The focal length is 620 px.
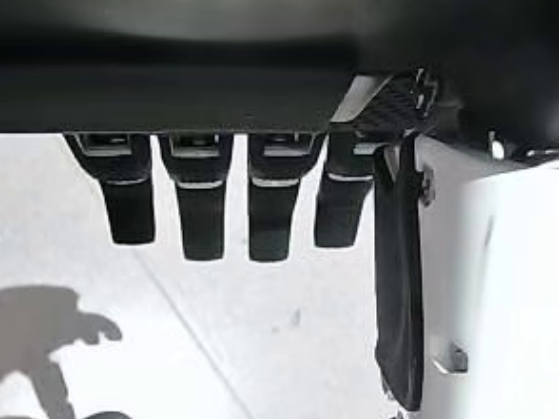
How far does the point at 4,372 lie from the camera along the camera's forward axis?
0.56 meters

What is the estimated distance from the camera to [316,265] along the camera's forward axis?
67.8cm

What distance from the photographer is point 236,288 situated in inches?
25.32

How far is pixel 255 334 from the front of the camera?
640 mm

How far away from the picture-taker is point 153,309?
610 mm

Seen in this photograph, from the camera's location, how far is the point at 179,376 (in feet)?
1.98

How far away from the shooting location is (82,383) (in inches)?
22.69

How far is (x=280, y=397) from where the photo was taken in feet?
2.10

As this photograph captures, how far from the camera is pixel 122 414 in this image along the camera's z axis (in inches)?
23.00
